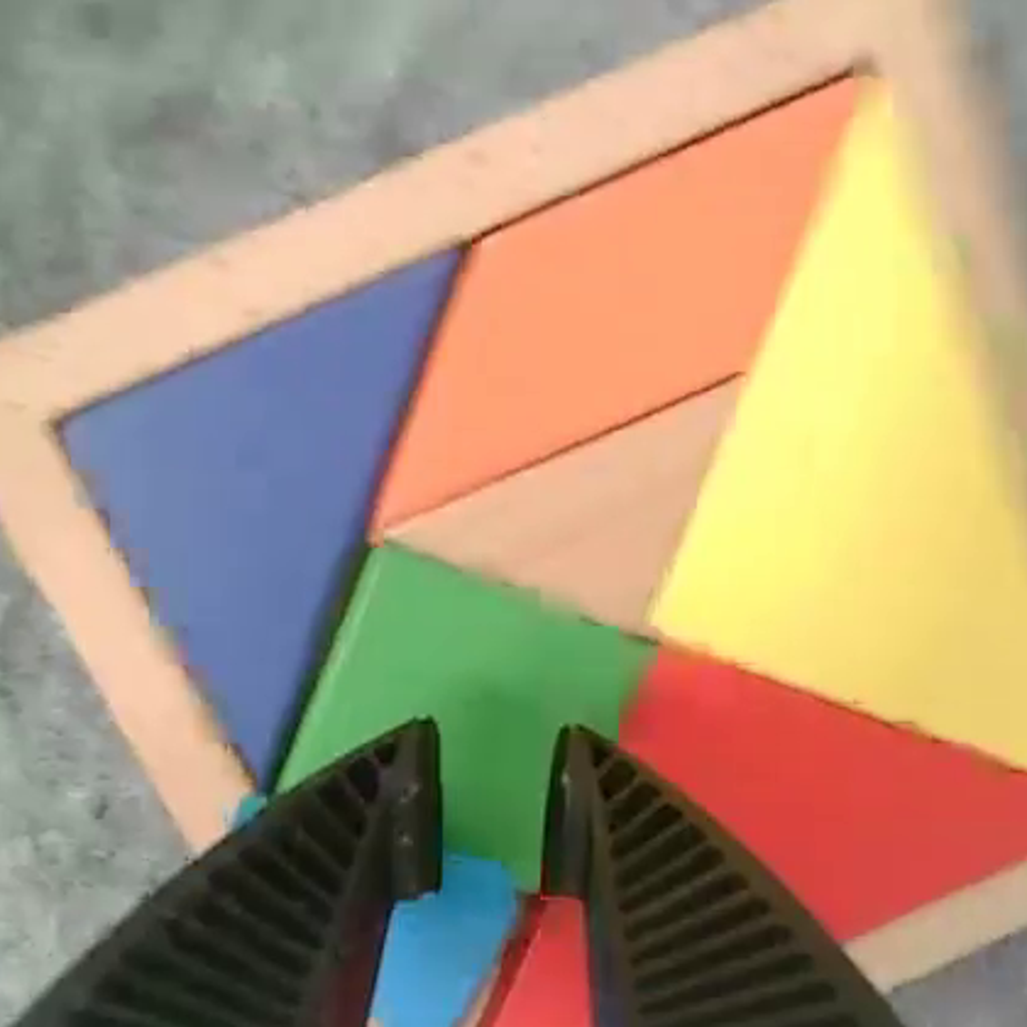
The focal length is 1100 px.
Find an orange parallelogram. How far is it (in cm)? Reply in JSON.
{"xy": [624, 294], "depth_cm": 13.1}
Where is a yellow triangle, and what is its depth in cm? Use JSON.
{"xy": [869, 490], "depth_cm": 13.9}
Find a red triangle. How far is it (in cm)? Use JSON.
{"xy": [820, 795], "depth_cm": 14.5}
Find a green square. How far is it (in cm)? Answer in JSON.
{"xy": [465, 649], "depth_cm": 13.6}
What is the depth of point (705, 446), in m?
0.135
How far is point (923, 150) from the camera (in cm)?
13.3
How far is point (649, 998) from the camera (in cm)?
8.8
